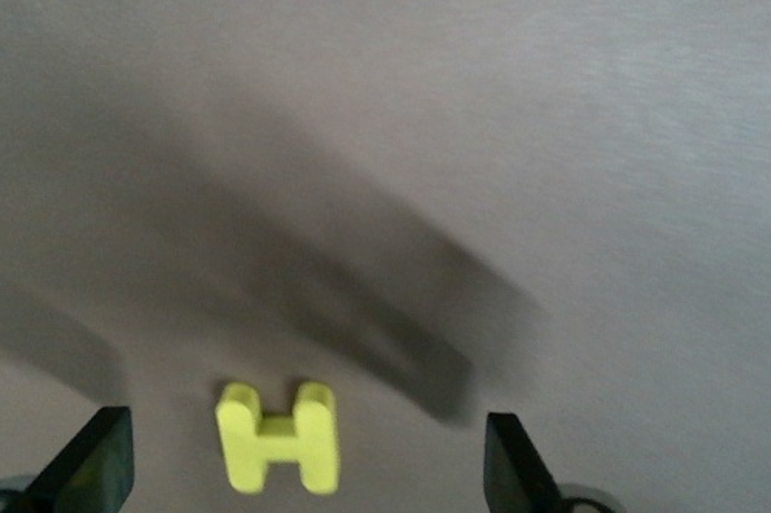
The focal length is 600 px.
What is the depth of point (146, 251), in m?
0.143
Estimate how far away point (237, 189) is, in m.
0.135
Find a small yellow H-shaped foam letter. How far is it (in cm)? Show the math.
Pixel: (258, 441)
Edge pixels: (222, 439), (337, 437)
Span in the image = √((337 − 222)² + (439 − 437)²) = 115 px
Real span ≈ 3.0 cm
Depth = focal length × real span ÷ span in the image = 600 × 3.0 ÷ 115 = 15.7 cm
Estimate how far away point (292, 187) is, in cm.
13.5
